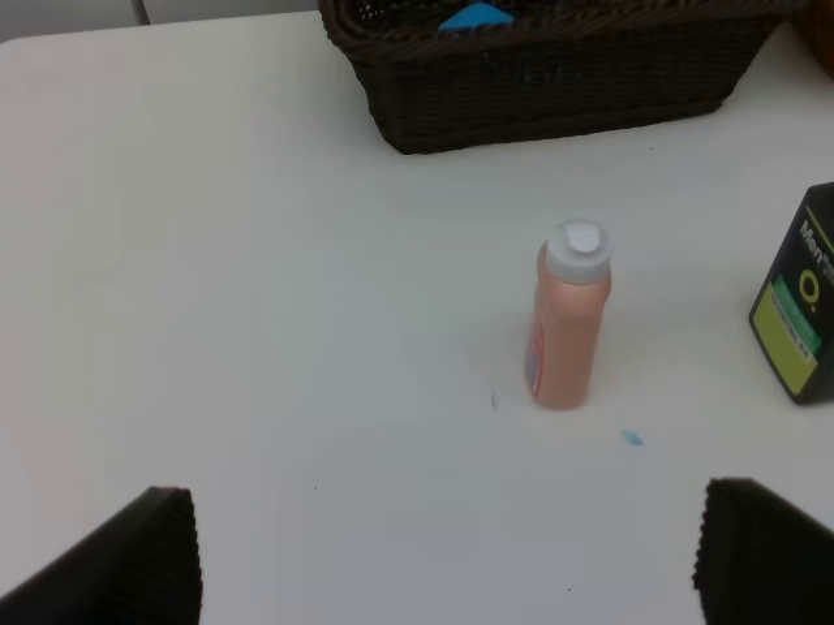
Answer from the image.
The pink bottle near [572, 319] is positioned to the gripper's right.
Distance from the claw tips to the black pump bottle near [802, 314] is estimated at 32 centimeters.
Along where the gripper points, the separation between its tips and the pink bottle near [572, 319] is 23 centimeters.
